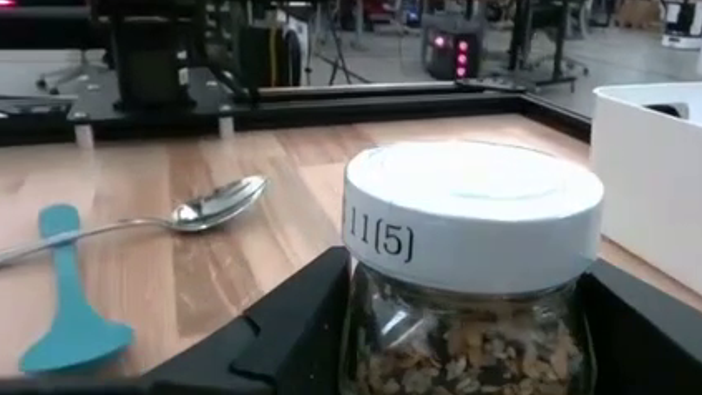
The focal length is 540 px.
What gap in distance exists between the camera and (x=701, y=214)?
23.5cm

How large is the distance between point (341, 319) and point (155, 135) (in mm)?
425

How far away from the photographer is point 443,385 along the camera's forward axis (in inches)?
3.09

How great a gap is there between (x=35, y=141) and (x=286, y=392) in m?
0.461

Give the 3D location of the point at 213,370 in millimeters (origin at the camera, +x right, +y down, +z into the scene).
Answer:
(-15, 19, 63)

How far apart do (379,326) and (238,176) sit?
0.323 m

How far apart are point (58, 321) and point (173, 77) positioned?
0.939ft

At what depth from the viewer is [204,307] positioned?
244 mm

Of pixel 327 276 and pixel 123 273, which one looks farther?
pixel 123 273

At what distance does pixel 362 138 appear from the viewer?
485mm

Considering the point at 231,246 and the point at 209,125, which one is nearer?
the point at 231,246

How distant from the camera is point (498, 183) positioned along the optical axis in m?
0.082

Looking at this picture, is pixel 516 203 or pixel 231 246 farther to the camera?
pixel 231 246

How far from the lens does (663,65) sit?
3905mm

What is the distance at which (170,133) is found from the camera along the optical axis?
18.88 inches

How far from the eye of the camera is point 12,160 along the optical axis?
1.386 feet

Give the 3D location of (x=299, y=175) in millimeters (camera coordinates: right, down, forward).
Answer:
(-36, -16, 397)
